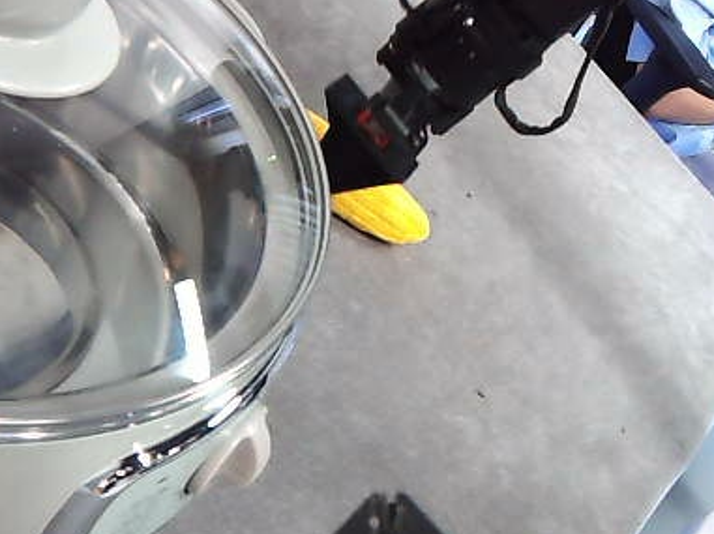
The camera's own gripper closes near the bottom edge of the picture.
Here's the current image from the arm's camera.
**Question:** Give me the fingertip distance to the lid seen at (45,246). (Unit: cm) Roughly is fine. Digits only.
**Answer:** 29

